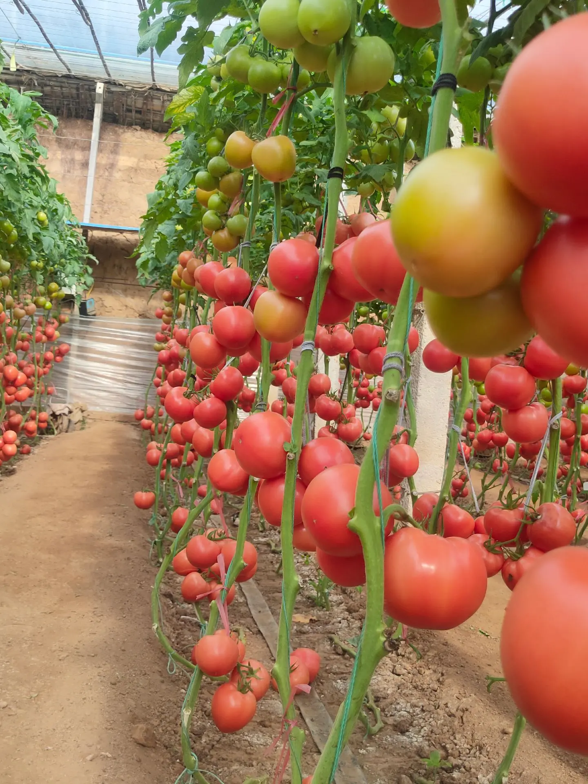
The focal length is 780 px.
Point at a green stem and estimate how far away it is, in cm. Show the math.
Location: (452, 446)
Edge pixels: (435, 532), (468, 360)
Size in pixels = √((468 - 435)² + (532 - 360)²) = 175 px
Physical size ≈ 22.4 cm
Distance from the camera = focal length · physical size / size in pixels = 780 · 22.4 / 175 = 99.8 cm
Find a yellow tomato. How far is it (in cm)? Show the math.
Location: (462, 223)
Edge pixels: (442, 150), (481, 292)
Size in pixels = √((481 - 442)² + (292 - 150)²) = 147 px
Physical size ≈ 9.1 cm
Distance from the camera = focal length · physical size / size in pixels = 780 · 9.1 / 147 = 48.3 cm
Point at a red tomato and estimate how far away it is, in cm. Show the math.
Location: (432, 579)
Edge pixels: (384, 561), (483, 598)
Size in pixels = √((483 - 384)² + (598 - 561)²) = 106 px
Physical size ≈ 7.8 cm
Distance from the camera = focal length · physical size / size in pixels = 780 · 7.8 / 106 = 57.4 cm
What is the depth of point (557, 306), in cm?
47.3
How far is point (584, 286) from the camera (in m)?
0.465
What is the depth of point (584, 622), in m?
0.481
